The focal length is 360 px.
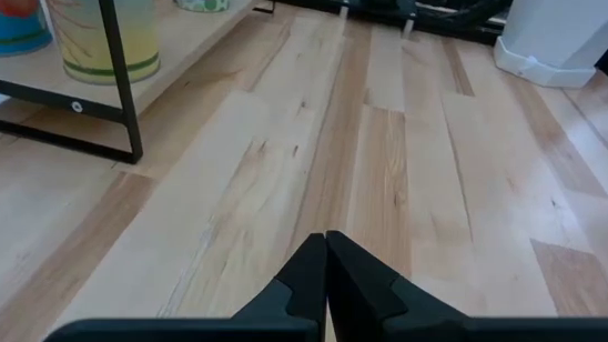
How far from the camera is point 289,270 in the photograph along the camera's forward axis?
77mm

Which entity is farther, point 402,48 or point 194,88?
point 402,48

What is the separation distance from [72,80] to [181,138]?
0.277ft

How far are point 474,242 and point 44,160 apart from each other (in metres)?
0.306

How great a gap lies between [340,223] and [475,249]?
0.305 ft

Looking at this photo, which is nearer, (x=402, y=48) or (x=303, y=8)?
(x=402, y=48)

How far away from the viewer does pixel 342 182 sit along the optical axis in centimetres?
27.7

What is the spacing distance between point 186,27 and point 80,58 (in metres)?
0.136

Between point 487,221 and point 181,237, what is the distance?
217 mm

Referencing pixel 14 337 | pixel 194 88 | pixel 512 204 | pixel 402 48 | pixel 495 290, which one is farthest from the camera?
pixel 402 48

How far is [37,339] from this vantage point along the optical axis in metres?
0.157

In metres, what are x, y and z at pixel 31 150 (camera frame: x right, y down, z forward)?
(-0.197, -0.015, 0.252)

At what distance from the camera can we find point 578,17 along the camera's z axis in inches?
17.69

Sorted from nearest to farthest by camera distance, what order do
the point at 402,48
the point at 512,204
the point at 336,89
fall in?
1. the point at 512,204
2. the point at 336,89
3. the point at 402,48

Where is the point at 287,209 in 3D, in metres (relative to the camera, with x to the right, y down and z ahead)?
(-0.011, 0.026, 0.246)

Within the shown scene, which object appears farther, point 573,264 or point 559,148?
point 559,148

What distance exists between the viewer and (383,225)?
0.813ft

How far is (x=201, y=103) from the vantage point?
33.4cm

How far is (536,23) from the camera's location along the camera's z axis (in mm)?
476

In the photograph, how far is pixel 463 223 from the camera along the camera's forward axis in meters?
0.262

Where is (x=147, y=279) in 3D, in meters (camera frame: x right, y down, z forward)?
(-0.085, 0.059, 0.189)

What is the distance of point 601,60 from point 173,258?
2.214 ft

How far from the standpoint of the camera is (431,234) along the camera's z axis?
24.8cm
